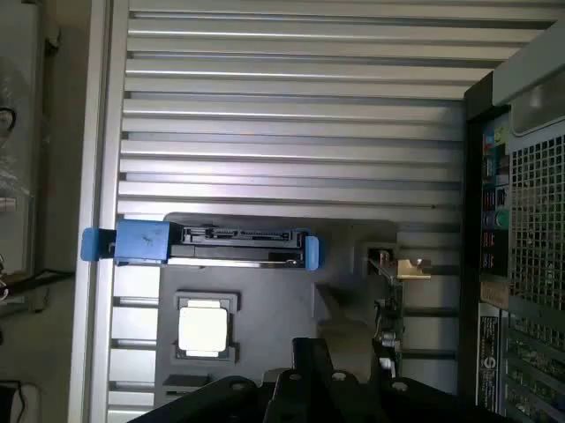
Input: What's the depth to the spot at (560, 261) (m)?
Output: ~0.218 meters
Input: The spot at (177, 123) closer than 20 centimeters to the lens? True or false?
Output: false
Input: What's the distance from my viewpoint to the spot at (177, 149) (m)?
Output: ~0.337 meters
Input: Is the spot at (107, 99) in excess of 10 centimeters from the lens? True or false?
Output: true
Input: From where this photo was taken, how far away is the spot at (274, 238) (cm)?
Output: ~17.3 centimeters
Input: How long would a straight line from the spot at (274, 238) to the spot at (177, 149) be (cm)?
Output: ~20.5 centimeters
